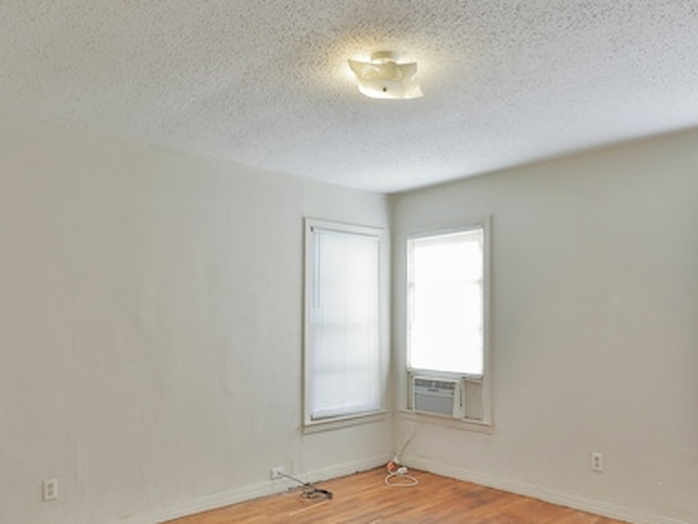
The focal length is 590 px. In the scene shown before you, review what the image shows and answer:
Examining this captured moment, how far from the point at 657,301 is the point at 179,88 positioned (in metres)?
3.14

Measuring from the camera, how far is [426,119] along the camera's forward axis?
3.42 m

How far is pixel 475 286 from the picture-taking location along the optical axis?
4826 mm

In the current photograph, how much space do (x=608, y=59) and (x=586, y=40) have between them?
0.24 m

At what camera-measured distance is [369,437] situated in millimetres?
5139

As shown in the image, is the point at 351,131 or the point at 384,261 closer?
the point at 351,131

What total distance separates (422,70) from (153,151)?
202 centimetres

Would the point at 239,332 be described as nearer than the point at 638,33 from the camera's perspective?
No

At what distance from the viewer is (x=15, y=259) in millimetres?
3289

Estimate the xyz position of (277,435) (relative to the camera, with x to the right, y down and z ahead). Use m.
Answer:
(-0.55, 1.34, 4.47)

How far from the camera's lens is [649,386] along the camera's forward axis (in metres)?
3.76

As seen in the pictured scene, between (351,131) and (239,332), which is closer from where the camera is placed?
(351,131)

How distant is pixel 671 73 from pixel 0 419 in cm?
385

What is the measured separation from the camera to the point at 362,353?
16.9ft

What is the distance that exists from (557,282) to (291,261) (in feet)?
6.61

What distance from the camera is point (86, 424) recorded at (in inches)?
138

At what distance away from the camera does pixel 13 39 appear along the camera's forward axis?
2422 mm

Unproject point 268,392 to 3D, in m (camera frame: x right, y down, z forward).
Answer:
(-0.62, 1.00, 4.45)

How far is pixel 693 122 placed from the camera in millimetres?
3490

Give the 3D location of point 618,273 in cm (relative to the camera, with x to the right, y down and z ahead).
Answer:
(182, 8, 397)

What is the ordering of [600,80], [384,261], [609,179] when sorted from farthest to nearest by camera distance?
[384,261] > [609,179] > [600,80]

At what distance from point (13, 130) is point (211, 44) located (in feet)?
5.16

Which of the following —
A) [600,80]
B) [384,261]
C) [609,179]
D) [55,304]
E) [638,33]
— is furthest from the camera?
[384,261]
